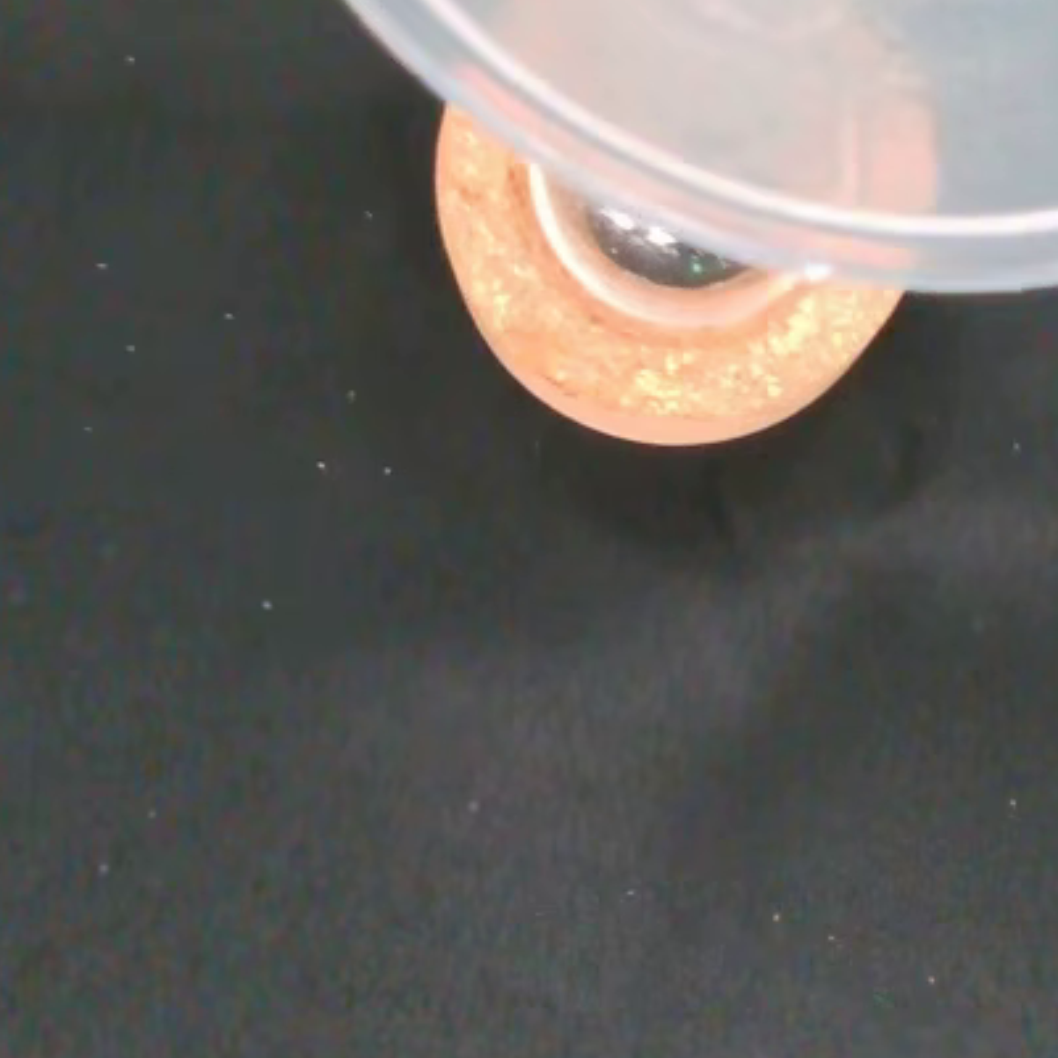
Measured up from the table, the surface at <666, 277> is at 3 centimeters.
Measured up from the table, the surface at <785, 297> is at 3 centimeters.
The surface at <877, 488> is 0 centimeters above the table.
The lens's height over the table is 27 centimeters.
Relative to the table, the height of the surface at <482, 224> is 3 centimeters.
